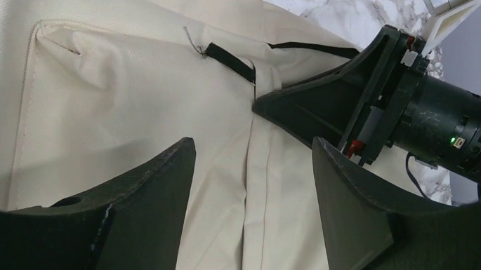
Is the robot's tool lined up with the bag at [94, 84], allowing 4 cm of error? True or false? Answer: false
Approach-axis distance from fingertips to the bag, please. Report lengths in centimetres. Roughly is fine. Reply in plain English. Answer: Around 5 cm forward.
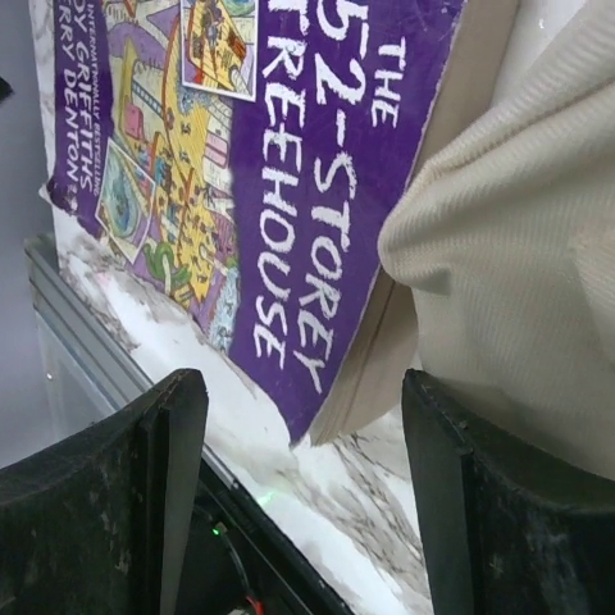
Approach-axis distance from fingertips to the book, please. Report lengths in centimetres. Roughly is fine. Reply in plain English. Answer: Around 7 cm forward.
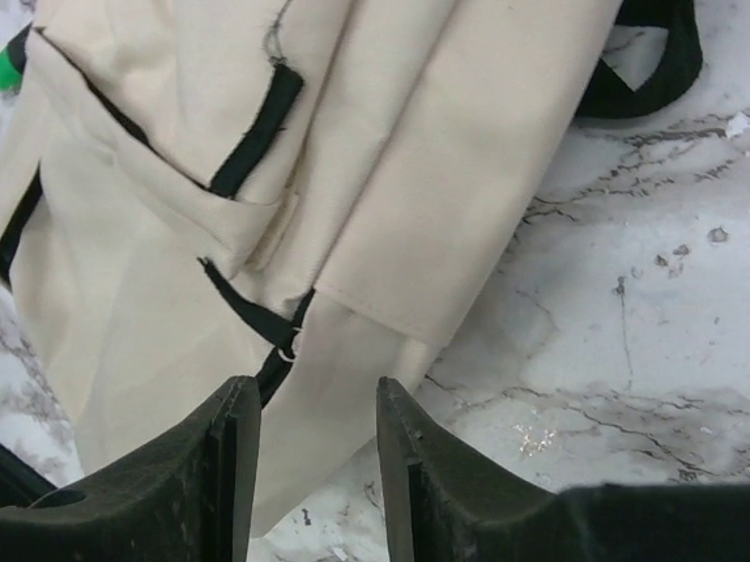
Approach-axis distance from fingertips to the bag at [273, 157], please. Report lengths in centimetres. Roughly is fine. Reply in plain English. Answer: Around 8 cm forward.
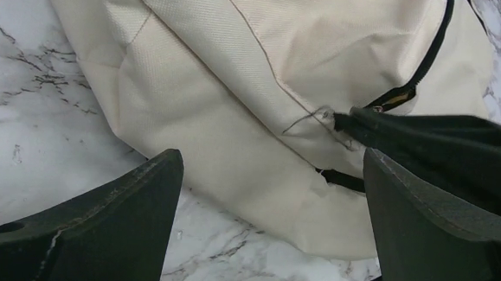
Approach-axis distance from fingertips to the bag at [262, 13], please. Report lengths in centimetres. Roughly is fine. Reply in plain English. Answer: Around 8 cm forward.
